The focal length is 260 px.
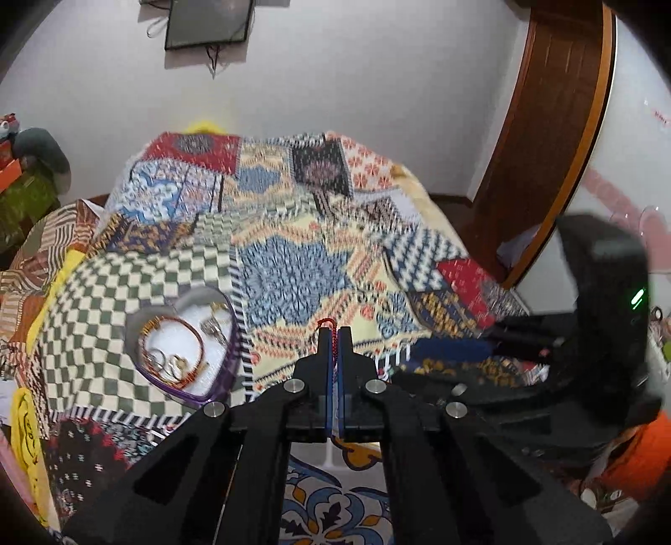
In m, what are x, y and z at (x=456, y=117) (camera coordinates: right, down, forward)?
(0.848, -1.084, 1.453)

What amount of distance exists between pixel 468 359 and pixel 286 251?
8.56 inches

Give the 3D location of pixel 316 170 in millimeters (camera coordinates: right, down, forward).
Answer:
(-51, -259, 633)

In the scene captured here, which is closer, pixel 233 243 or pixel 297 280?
pixel 297 280

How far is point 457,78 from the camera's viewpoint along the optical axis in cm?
122.3

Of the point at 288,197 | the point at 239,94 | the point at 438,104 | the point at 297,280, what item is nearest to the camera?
the point at 297,280

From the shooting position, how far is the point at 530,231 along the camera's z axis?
132.5cm

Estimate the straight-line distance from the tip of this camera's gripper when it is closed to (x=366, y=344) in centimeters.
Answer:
7.2

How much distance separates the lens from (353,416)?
0.068 metres

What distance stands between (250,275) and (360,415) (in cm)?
21.3

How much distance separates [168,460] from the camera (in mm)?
42

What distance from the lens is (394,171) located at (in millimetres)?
660

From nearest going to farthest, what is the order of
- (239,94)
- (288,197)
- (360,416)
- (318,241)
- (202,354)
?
(360,416) → (202,354) → (318,241) → (288,197) → (239,94)

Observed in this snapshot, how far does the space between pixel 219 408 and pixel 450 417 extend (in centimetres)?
6.9

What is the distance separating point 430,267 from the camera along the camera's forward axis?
1.095ft

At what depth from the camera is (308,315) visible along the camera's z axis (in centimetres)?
22.1

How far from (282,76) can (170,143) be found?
2.767 feet

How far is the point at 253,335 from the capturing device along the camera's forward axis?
8.49 inches

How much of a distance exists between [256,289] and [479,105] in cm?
205.0

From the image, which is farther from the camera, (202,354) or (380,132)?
(380,132)

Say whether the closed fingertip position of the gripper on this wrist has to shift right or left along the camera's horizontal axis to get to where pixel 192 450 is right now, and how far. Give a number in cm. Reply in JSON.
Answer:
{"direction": "left", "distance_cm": 3.9}

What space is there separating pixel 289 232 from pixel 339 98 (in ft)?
4.059

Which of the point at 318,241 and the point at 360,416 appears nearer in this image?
the point at 360,416

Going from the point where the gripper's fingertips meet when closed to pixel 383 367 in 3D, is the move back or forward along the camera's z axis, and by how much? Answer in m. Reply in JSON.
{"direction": "forward", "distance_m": 0.054}

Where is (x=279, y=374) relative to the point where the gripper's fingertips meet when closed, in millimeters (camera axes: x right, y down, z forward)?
(-41, 41, 44)

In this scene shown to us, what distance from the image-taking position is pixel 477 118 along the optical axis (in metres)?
1.490

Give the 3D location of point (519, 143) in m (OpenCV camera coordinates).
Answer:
(1.358, -0.945, 1.382)
